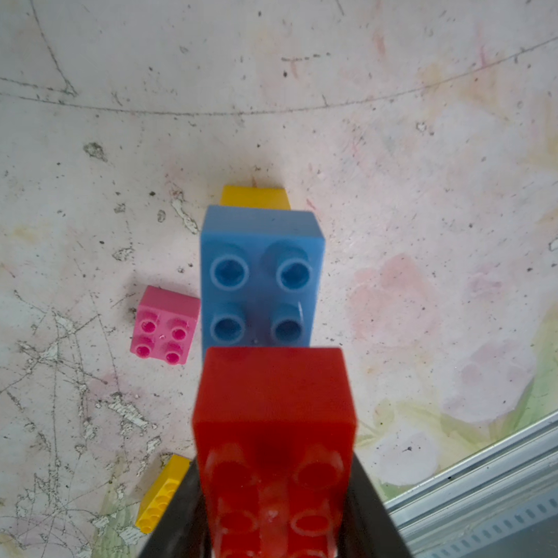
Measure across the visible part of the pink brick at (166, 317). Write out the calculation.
Real size ≈ 3.6 cm
Edges: (157, 358), (173, 292)
Size in pixels = √((173 - 157)² + (358 - 292)²) = 68 px
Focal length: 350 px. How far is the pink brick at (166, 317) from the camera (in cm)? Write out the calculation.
Depth = focal length × real size / size in pixels = 350 × 3.6 / 68 = 18.5 cm
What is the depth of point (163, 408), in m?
0.243
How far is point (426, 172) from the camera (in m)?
0.179
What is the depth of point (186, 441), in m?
0.260
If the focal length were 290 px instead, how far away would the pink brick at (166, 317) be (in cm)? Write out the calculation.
Depth = focal length × real size / size in pixels = 290 × 3.6 / 68 = 15.4 cm
